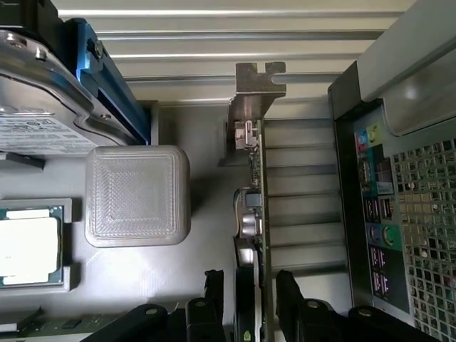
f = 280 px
Input: Check whether the camera can see a white label.
Output: yes
Input: Find a processor chip and give the pixel.
Output: (28, 246)
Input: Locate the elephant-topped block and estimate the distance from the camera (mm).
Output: No elephant-topped block in view, so I can't say.
Input: Need depth of the blue carrier from the camera. Use mm. Tell me briefly.
Output: 112 millimetres.
